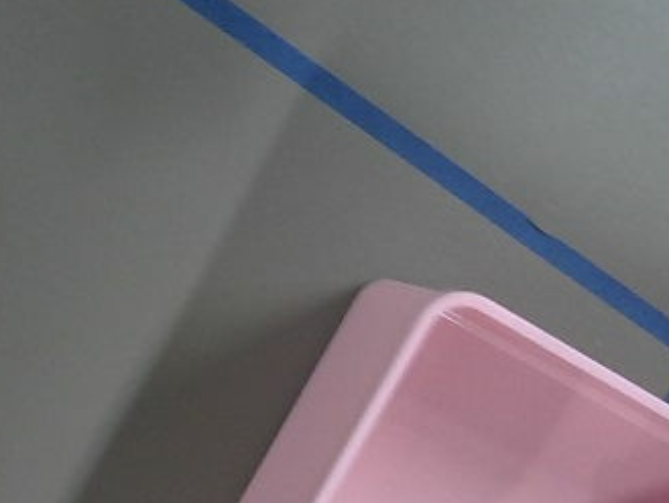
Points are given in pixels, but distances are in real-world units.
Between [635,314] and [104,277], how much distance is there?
21.6 cm

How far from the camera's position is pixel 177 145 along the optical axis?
35.1 centimetres

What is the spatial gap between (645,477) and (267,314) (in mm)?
183

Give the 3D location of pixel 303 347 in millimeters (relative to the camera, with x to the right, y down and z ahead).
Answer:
(-12, 37, 368)

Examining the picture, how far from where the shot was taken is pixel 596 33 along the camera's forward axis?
0.38 meters

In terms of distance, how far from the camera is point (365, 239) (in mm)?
368

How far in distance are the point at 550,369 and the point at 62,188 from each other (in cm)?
20.5

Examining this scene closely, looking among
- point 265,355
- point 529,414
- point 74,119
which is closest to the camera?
point 74,119

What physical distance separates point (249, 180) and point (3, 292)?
0.325 ft

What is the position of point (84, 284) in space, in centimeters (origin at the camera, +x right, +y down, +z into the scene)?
(-9.3, 1.2, 35.1)

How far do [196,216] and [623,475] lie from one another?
8.42 inches

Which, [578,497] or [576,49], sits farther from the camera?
[578,497]

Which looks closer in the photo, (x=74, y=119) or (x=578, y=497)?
(x=74, y=119)

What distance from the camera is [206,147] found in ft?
1.16

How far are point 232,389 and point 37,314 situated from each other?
0.257ft

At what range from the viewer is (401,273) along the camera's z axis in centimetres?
37.2

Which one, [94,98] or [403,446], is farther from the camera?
[403,446]

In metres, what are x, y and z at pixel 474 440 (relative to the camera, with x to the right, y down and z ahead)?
(0.058, 0.079, 0.387)

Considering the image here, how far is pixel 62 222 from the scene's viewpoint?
1.136 feet

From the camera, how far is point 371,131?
0.36m

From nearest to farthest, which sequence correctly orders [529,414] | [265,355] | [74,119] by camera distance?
[74,119] → [265,355] → [529,414]

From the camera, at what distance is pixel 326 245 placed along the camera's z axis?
365 mm

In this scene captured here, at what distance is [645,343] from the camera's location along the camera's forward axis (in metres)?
0.40
